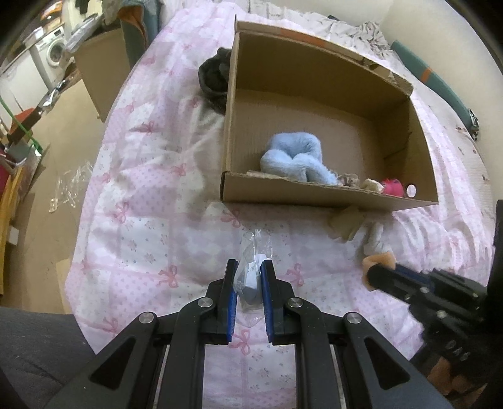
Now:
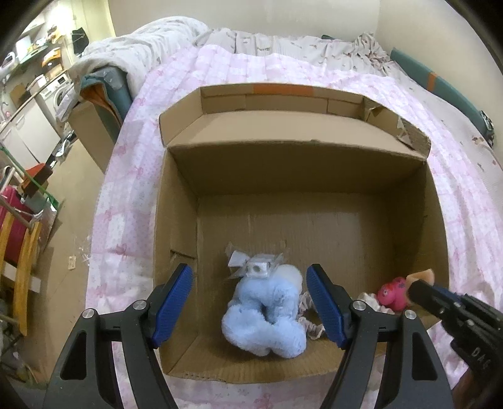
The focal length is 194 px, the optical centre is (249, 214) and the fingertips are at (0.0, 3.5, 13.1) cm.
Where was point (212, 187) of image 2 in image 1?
[250, 79]
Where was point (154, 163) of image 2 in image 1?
[182, 71]
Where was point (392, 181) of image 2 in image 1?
[382, 108]
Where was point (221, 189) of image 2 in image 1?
[256, 82]
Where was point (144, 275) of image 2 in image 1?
[168, 148]
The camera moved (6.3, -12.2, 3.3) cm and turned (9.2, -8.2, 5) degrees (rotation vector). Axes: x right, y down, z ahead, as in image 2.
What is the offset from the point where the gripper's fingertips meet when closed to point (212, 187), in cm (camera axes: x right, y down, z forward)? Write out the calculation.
In image 1: (250, 79)
Lens distortion: too large to triangulate
Depth by eye: about 21.8 cm
Right of the camera = (x - centre x) * depth / focal length = (212 - 249) * 21.8 / 194 = -4.2 cm
Down from the camera = (y - centre y) * depth / focal length = (187 - 214) * 21.8 / 194 = -3.0 cm
Offset = (right, down, depth) - fingertips = (-4.2, -3.0, 21.8) - (0.0, 3.5, 13.1) = (-4.2, -6.5, 8.7) cm
Between the fingers? no
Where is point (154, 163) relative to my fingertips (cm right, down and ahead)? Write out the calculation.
In image 1: (182, 71)
Lens distortion: too large to triangulate
Depth by eye: about 29.8 cm
Right of the camera: about -16.3 cm
Down from the camera: about -8.7 cm
Offset = (right, down, depth) - fingertips = (-16.3, -8.7, 29.8) - (0.0, 3.5, 13.1) = (-16.3, -12.2, 16.7) cm
Between the fingers? no
